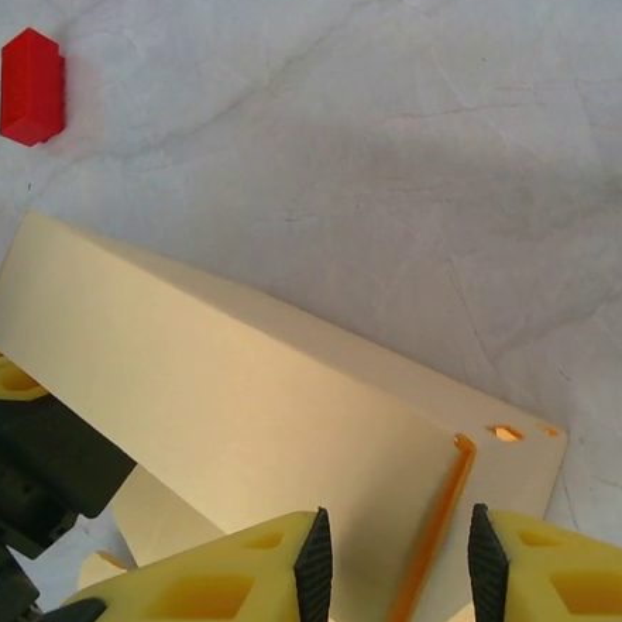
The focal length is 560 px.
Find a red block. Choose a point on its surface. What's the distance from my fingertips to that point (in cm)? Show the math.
Where the fingertips would meet: at (400, 539), depth ≈ 9.3 cm
Red block: at (33, 78), depth ≈ 33.7 cm
Forward = object depth - fingertip depth = 33.7 - 9.3 = 24.4 cm
Right of the fingertips ≈ -22.2 cm
Down from the fingertips ≈ -19.0 cm
Total distance = √(forward² + right² + down²) = √(24.4² + (-22.2)² + (-19.0)²) = 38.1 cm
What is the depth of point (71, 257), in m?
0.150
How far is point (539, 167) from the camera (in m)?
0.197
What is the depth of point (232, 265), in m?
0.264
